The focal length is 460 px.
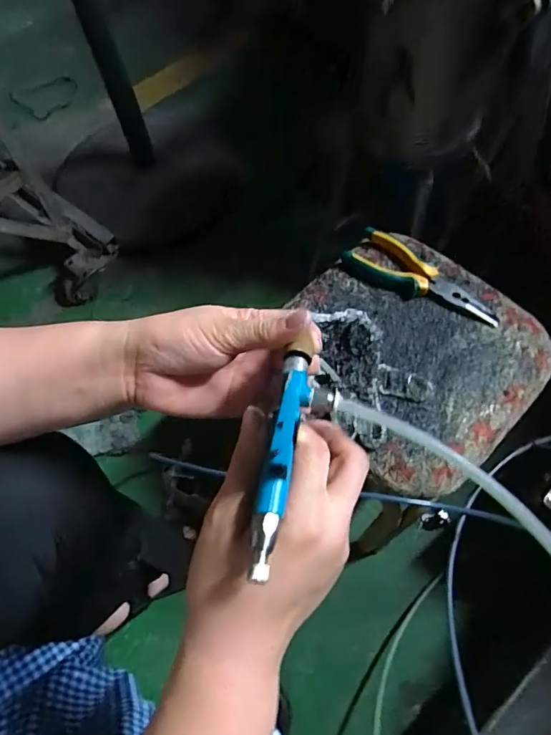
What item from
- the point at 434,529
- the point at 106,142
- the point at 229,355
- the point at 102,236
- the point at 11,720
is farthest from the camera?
the point at 106,142

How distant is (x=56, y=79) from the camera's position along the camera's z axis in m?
1.427

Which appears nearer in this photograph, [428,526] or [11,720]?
[11,720]

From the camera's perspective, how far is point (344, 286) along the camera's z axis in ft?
1.826

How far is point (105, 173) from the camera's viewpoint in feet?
3.888

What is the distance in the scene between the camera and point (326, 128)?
96.1 centimetres

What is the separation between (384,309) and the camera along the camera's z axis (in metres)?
0.544

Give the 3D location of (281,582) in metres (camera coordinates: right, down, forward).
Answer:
(0.003, 0.101, 0.217)

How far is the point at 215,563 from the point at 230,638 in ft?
0.111

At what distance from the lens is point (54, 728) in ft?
1.169

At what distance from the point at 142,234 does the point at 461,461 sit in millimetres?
1052

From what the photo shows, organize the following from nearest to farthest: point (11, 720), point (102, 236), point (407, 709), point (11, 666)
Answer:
1. point (11, 720)
2. point (11, 666)
3. point (407, 709)
4. point (102, 236)

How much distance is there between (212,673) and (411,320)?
419 millimetres

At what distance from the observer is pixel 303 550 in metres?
0.218

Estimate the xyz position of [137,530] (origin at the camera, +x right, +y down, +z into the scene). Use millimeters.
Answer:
(-145, 171, 483)

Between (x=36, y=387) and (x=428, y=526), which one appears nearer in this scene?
(x=36, y=387)

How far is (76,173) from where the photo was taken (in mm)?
1215

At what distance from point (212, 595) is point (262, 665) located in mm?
41

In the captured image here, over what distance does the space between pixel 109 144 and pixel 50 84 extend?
0.419 metres

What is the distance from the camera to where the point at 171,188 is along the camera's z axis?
1.126m

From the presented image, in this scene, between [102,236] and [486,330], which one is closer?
[486,330]

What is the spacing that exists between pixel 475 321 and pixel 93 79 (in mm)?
1400

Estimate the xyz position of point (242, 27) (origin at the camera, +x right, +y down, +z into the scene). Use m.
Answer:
(-0.106, -1.077, 1.458)
